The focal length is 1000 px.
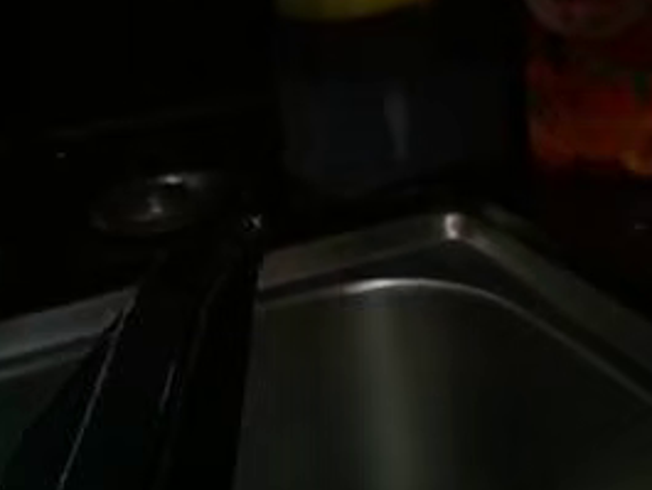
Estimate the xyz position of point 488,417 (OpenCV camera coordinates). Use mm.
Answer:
(80, 82, 498)

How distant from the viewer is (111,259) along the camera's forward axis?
1.772 ft

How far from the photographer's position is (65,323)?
512 mm

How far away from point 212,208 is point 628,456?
0.869 feet

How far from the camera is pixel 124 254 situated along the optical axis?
0.543 metres

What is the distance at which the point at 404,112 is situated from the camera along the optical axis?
0.565m

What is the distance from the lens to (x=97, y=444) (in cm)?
7.3

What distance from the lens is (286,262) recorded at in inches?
21.30

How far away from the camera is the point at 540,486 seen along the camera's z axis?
0.474 metres

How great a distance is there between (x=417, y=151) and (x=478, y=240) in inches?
2.71

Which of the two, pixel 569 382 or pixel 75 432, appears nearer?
pixel 75 432

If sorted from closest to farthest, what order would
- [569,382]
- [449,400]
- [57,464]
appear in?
1. [57,464]
2. [569,382]
3. [449,400]

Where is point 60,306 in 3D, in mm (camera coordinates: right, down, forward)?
(-128, 28, 515)

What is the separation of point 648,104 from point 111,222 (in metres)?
0.294

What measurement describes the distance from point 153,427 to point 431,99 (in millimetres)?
507

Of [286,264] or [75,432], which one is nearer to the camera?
[75,432]

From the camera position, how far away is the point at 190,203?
570 millimetres

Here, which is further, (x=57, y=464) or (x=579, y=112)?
(x=579, y=112)

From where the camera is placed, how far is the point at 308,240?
1.807 feet

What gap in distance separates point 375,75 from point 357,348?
5.86 inches

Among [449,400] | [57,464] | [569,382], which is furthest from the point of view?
[449,400]

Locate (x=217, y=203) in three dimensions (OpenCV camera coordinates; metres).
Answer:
(-0.060, -0.025, 0.576)
